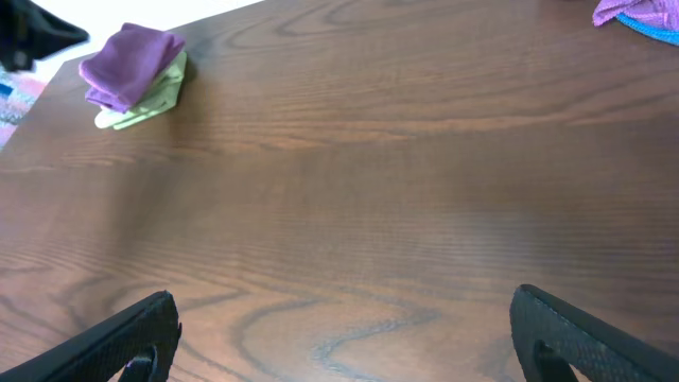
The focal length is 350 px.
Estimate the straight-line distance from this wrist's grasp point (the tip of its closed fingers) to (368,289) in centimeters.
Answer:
23.1

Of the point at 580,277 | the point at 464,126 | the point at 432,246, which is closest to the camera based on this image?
the point at 580,277

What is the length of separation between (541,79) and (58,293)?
0.667 m

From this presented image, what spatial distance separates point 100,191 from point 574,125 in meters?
0.656

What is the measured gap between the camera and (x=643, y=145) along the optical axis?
0.926ft

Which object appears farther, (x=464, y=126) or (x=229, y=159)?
(x=229, y=159)

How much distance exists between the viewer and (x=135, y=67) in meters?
0.542

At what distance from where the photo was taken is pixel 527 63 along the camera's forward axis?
0.361 m

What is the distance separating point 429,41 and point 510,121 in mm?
160

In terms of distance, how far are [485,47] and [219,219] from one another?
37.7 cm

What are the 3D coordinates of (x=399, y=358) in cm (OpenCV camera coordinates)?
(5.2, 13.8, 28.1)

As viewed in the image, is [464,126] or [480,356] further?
[464,126]

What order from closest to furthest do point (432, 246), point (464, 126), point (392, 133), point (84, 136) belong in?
point (432, 246)
point (464, 126)
point (392, 133)
point (84, 136)

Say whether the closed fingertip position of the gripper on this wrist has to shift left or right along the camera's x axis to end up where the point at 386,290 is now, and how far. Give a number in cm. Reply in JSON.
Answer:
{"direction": "right", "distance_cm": 4.6}

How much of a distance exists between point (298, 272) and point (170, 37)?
46.0 cm

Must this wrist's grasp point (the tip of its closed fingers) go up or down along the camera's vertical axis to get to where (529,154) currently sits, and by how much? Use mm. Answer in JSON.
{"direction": "up", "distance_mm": 67}

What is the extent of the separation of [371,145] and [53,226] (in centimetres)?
54.9

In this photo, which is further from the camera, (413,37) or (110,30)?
(110,30)

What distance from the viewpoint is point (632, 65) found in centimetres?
31.6

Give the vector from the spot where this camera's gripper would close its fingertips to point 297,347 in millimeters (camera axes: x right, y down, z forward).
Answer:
(-36, 111, 223)

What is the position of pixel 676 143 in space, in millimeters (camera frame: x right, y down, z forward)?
(273, -37, 274)

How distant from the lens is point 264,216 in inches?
15.86

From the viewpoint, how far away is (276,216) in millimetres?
396

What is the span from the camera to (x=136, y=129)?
1.976ft

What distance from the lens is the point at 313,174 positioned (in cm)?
40.4

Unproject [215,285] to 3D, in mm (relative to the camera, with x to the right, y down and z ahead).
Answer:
(-135, 108, 385)

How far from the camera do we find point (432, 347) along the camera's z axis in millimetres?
275
